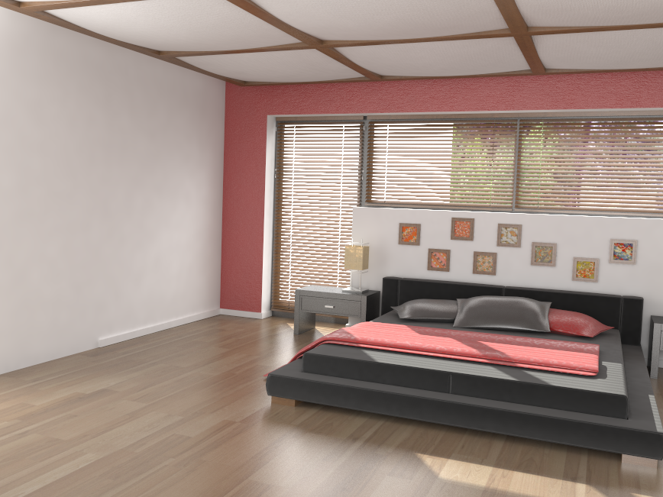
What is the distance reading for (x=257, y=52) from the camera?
5113 millimetres

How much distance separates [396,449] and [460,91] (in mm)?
3709

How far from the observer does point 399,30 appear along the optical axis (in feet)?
13.9

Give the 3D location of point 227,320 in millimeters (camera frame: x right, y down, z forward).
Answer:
(-1063, 732, 6876)

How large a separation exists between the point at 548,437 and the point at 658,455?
0.51m

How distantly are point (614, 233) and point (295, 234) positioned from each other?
3.03 metres

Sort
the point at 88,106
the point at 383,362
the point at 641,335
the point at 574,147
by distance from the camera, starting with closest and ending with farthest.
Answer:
the point at 383,362, the point at 88,106, the point at 641,335, the point at 574,147

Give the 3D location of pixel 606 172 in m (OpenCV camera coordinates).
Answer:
(2.37, -0.66, 5.92)

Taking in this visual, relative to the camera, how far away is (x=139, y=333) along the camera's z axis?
5917mm

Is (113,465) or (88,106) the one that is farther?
(88,106)

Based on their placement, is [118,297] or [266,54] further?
[118,297]

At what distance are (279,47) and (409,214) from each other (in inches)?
82.4

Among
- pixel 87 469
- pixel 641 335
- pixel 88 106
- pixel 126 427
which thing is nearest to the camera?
pixel 87 469

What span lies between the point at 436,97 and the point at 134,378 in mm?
3634

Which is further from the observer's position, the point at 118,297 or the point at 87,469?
the point at 118,297

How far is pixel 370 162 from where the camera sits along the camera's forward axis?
22.0 ft

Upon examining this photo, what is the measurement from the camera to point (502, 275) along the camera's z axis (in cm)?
601

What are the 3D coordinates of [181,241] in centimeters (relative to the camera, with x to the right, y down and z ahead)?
(-144, -7, 647)

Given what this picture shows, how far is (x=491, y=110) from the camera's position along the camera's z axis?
239 inches

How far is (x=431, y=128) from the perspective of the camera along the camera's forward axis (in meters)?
6.47

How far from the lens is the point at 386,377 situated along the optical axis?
4036 millimetres

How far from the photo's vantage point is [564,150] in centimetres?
609

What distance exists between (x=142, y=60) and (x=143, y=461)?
12.3 feet
